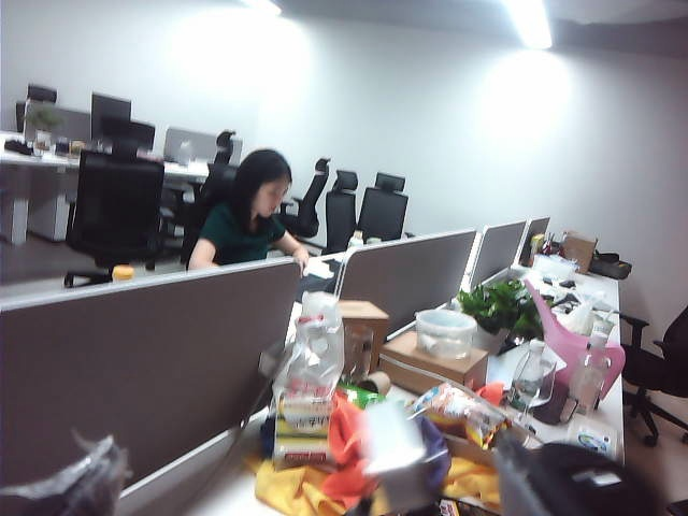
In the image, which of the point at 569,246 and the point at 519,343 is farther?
the point at 569,246

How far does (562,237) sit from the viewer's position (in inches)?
147.85

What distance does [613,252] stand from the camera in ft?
12.63

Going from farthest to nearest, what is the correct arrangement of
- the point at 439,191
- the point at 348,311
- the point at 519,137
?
the point at 439,191, the point at 519,137, the point at 348,311

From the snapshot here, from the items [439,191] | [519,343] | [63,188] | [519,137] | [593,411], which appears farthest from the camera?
[439,191]

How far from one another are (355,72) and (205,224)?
11.015ft

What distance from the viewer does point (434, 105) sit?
4.44 m

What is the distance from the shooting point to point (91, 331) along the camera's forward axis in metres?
0.58

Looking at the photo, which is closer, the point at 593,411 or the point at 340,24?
the point at 593,411

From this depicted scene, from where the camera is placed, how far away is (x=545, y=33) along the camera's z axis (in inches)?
150.15

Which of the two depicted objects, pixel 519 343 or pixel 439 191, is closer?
pixel 519 343

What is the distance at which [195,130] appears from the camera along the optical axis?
5029mm

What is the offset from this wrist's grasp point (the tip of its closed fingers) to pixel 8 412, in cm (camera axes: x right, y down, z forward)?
(-35.7, 12.5, 42.4)

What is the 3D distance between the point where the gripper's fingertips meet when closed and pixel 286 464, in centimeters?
80.3

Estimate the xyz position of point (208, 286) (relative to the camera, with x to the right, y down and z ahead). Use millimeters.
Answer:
(-219, 41, 737)

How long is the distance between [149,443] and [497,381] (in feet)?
2.98

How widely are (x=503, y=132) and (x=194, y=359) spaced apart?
393.2cm

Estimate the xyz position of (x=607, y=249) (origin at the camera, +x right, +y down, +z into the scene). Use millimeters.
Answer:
(2009, -73, 3870)

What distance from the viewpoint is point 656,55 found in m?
3.57

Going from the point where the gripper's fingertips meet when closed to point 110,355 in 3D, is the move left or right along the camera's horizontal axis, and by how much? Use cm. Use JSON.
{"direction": "left", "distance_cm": 29.6}

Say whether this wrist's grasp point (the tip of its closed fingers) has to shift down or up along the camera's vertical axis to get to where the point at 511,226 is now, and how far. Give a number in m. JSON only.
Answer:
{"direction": "up", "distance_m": 0.231}

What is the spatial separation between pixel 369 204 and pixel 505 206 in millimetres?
1290

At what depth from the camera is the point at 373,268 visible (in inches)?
50.21

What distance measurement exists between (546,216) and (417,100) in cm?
160.1

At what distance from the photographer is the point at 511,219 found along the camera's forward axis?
13.892 ft

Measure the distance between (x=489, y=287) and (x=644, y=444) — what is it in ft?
6.66

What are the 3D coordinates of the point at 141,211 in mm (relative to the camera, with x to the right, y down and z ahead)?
(-1335, -303, 3088)
